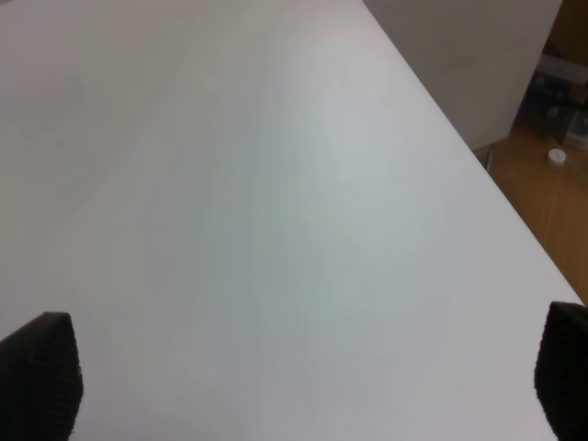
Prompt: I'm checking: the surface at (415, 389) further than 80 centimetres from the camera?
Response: No.

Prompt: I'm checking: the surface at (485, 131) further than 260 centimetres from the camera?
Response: No.

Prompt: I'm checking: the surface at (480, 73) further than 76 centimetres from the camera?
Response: Yes.

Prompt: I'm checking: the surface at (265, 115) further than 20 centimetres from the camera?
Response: Yes.

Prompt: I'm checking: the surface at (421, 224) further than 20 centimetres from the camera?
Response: Yes.

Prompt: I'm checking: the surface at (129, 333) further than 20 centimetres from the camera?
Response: Yes.

